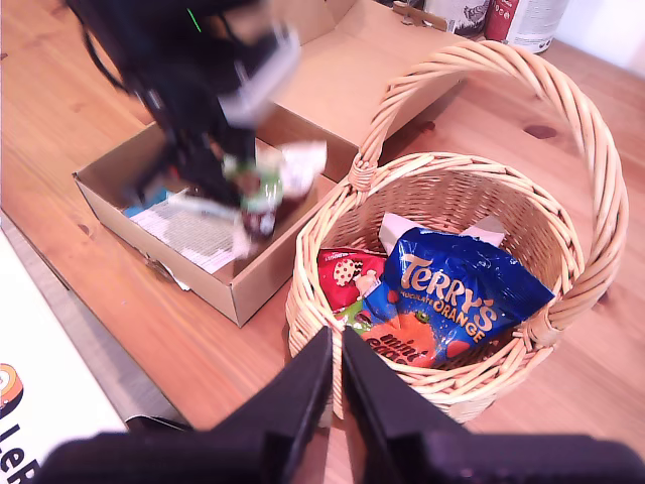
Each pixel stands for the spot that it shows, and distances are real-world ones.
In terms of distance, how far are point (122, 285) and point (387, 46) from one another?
16.25 inches

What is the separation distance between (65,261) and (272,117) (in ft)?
0.835

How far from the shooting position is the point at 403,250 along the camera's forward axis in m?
0.320

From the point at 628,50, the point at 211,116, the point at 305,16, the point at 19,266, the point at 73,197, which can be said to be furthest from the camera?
the point at 628,50

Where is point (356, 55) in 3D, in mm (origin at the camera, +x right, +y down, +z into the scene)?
(33, -228, 554)

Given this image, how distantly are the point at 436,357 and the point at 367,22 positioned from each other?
46.6 centimetres

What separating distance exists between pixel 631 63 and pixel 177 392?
73.3 cm

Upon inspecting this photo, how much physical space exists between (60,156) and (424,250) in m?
0.427

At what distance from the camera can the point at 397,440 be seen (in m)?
0.068

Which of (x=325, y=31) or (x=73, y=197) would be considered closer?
(x=73, y=197)

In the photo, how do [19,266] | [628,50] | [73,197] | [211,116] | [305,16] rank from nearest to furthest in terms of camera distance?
1. [211,116]
2. [19,266]
3. [73,197]
4. [305,16]
5. [628,50]

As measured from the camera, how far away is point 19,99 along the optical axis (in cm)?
57.0

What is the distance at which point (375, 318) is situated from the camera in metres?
0.341

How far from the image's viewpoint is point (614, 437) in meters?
0.362

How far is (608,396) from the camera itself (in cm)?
38.1

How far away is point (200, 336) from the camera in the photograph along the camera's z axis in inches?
15.54

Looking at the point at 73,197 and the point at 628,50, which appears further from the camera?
the point at 628,50

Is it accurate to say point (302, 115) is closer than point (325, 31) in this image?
Yes

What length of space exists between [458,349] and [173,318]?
0.800ft

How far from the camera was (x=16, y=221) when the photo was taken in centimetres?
45.6

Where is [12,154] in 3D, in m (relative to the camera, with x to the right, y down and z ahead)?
(-0.354, -0.101, 0.511)

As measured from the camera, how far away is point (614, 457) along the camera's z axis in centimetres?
5.3

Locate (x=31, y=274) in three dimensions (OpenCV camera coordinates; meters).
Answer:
(-0.277, 0.028, 0.427)
